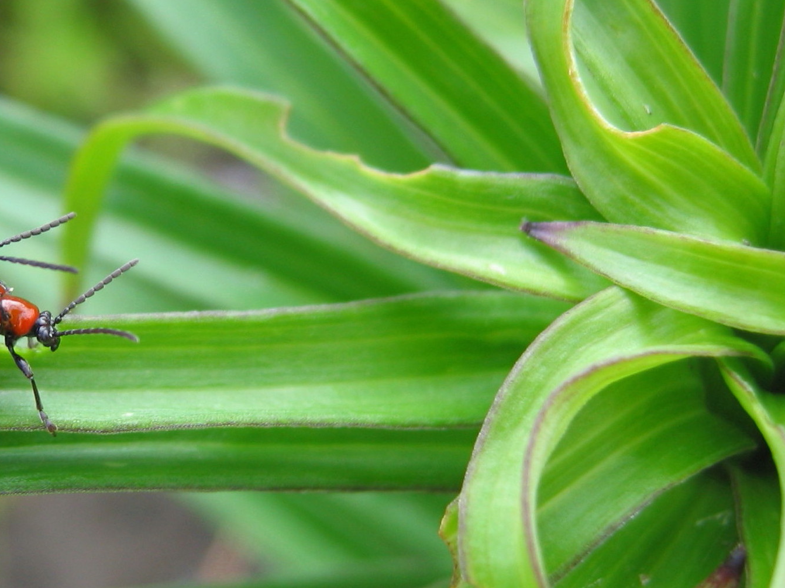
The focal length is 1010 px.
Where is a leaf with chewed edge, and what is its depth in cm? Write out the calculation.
Pixel: (379, 199)
Opposite edges: (102, 123), (601, 282)
Span in pixels = sqrt((601 - 102)**2 + (282 - 123)**2) = 524 px
True span ~ 2.0 cm
Distance = focal length * true span / span in pixels = 1010 * 2.0 / 524 = 3.9 cm
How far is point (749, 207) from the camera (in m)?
0.036
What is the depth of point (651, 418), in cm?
3.6
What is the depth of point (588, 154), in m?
0.036
